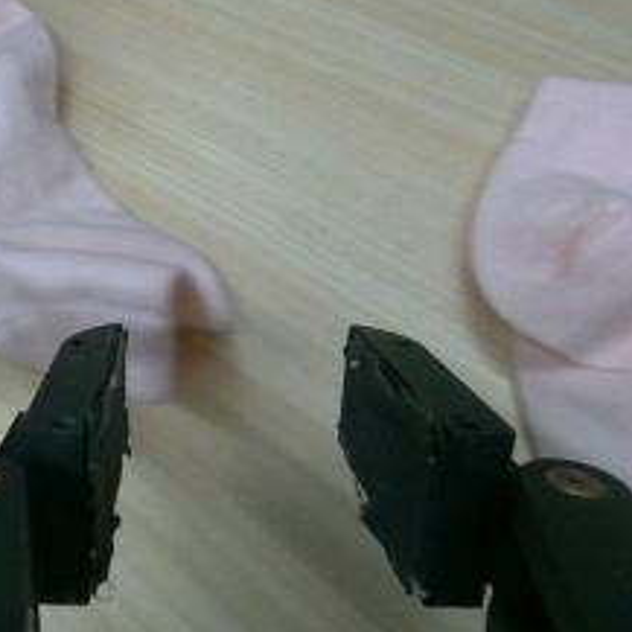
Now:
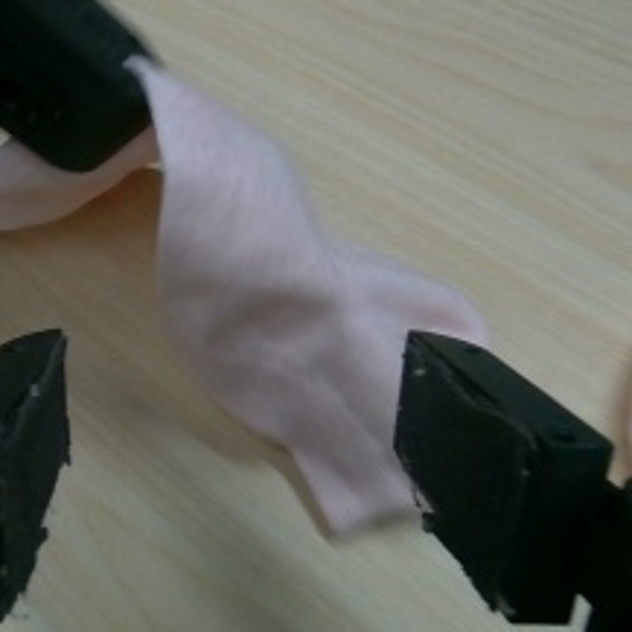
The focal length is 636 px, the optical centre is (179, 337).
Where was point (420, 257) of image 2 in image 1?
[278, 97]
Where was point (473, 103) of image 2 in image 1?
out of view
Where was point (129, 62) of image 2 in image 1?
moved
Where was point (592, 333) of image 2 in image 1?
[453, 143]
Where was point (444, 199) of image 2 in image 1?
[307, 30]
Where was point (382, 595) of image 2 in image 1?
[220, 426]
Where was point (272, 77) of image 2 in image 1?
out of view
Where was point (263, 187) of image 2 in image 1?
[2, 48]
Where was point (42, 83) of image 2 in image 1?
moved
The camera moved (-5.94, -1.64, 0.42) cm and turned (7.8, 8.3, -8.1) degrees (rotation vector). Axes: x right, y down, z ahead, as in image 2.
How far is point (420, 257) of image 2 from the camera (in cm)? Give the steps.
Same point in image 1: (278, 97)
Lens distortion: small
Corrected for the turn = (278, 97) rotated by (-7.8, -8.3, 8.1) degrees = (208, 203)
Parallax in x = 208 - 420 = -212 px
Pixels from centre = 208 - 179 = 29 px
Depth = (focal length * move right - pixels from centre * move ahead) / parallax = (636 * (-5.94) - 29 * 0.42) / (-212) = (-3777.84 - 12.18) / (-212) = -3790.02 / (-212) = 17.9 cm
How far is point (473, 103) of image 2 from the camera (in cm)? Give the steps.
Same point in image 1: out of view, so can't triangulate
Depth ≈ 20.8 cm
